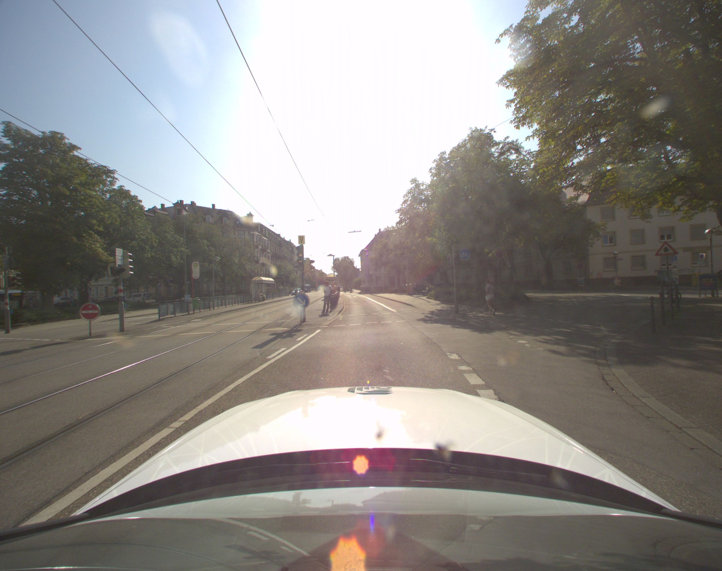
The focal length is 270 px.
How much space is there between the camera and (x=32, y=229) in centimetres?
1779

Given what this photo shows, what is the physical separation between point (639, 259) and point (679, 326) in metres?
34.6

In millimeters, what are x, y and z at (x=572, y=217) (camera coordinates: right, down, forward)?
(22250, -7120, 29164)

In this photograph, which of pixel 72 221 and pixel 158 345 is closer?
pixel 158 345

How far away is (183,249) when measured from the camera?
2959 centimetres

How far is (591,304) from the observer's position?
14203mm

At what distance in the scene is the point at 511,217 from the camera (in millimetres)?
17711

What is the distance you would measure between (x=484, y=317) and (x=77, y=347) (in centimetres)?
1434

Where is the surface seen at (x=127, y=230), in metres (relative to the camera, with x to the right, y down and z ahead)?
(-20.86, -4.55, 23.61)

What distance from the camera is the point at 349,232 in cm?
3386

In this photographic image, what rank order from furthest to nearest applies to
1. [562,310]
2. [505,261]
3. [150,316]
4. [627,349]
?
[505,261]
[150,316]
[562,310]
[627,349]

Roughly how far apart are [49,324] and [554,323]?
27025 millimetres

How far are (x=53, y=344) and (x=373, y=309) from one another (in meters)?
13.8

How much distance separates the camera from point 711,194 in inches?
480

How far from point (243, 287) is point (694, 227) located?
72482 mm

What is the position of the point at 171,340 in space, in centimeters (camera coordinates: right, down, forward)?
(-633, 182, 876)

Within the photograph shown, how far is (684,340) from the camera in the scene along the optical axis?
19.4 feet

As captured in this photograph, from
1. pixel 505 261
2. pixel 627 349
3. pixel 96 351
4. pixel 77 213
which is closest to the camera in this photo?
pixel 627 349

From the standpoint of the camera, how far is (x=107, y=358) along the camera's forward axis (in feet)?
21.2

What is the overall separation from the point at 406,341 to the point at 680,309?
11715mm

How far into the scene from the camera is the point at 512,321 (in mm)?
9966

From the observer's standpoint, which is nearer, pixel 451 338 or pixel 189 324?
pixel 451 338

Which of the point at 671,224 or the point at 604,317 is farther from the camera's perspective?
the point at 671,224
